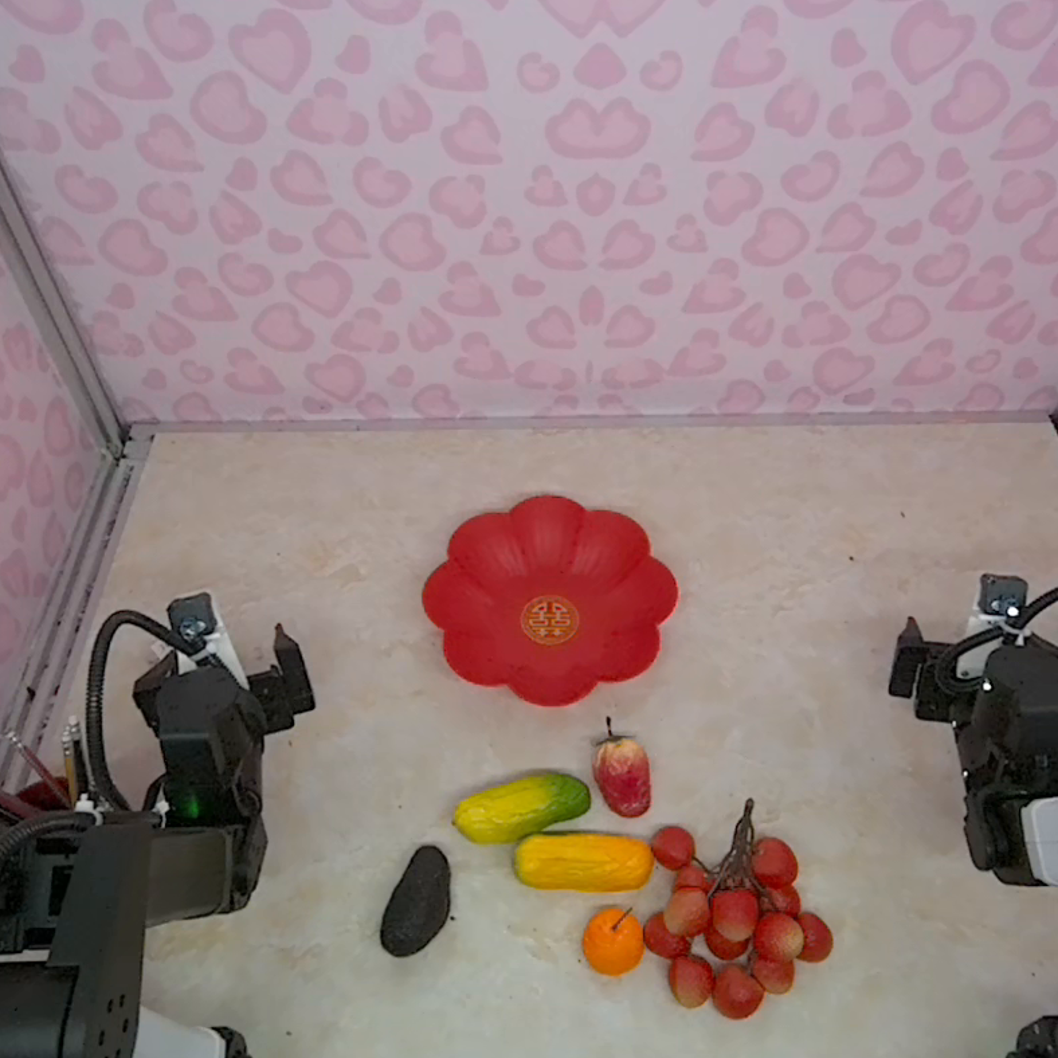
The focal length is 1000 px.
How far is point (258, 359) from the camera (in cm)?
119.6
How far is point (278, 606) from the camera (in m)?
1.07
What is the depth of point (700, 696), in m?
1.00
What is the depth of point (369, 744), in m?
0.96
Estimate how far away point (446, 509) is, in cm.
115.5
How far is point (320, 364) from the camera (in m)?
1.21
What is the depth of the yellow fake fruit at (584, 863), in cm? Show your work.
True span ≈ 12.5 cm
Endpoints: (510, 863), (657, 863)
Apparent span = 657 − 510 = 147 px
Depth = focal length × true span ÷ apparent span = 1000 × 12.5 ÷ 147 = 85.0 cm
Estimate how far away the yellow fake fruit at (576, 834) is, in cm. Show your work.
True span ≈ 8.8 cm
Endpoints: (526, 834), (627, 834)
Apparent span = 627 − 526 = 101 px
Depth = focal length × true span ÷ apparent span = 1000 × 8.8 ÷ 101 = 87.1 cm
